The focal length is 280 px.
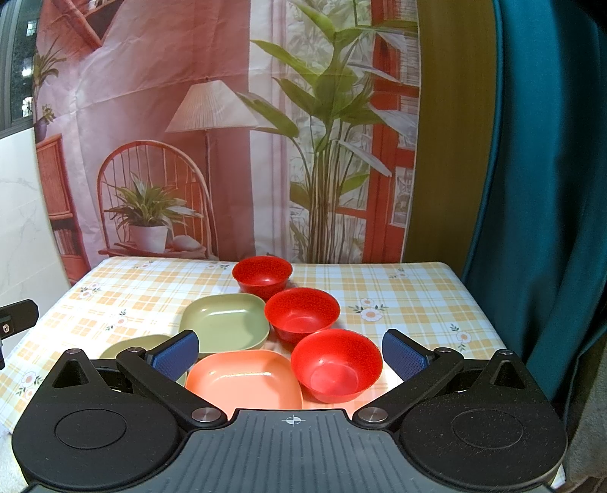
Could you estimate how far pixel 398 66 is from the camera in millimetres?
492

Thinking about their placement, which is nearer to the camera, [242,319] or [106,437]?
[106,437]

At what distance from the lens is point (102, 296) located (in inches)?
21.82

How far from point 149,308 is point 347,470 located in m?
0.57

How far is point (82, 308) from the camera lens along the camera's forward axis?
510 millimetres

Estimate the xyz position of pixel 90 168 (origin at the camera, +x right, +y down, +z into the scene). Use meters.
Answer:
(-0.644, -0.308, 0.694)

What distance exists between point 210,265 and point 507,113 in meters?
0.81

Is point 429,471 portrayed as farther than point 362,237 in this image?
No

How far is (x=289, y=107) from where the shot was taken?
58.1cm

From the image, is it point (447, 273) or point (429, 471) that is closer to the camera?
point (429, 471)

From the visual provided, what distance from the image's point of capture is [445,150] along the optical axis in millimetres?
611

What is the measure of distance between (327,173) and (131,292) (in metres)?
0.54

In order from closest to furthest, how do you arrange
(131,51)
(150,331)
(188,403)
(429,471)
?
(429,471) → (188,403) → (150,331) → (131,51)

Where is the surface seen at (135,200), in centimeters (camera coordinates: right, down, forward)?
(-46.9, -19.5, 73.6)

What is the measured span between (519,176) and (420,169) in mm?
296

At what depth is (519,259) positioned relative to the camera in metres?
0.36

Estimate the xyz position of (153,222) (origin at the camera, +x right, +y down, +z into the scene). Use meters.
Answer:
(-0.414, -0.129, 0.766)

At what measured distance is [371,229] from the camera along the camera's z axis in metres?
0.70

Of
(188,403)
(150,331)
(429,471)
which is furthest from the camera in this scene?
(150,331)

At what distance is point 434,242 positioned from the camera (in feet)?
2.42

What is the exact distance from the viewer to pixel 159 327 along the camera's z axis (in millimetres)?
478

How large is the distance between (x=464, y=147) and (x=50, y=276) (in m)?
1.65

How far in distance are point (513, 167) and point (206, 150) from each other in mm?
690
